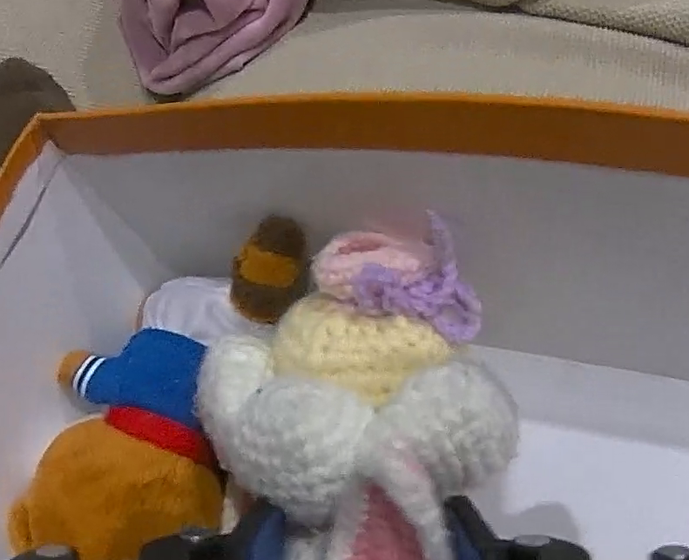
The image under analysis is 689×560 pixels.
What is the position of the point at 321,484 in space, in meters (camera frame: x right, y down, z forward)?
(-0.004, 0.039, 0.119)

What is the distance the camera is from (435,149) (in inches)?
5.15

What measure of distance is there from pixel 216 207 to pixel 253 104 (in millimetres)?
45

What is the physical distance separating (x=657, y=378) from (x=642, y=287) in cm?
5.6

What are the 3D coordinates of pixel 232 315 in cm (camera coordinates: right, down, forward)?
(-3.1, 1.0, 18.0)

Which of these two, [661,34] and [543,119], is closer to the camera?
[543,119]

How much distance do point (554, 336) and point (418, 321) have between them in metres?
0.063

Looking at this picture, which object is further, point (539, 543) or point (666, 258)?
point (666, 258)

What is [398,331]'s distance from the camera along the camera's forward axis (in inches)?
5.51

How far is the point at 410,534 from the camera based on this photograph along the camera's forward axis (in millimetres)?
116

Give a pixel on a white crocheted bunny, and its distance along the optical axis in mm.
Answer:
[367, 413], 126 mm

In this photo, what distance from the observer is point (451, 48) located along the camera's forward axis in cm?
28.7

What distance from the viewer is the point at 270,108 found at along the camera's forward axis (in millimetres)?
137

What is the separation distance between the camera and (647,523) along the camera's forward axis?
0.549 ft

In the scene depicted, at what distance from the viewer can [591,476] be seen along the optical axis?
0.590 ft

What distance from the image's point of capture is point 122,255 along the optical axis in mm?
203

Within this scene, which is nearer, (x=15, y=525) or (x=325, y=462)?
(x=325, y=462)

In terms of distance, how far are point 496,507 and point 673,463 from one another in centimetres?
5.7
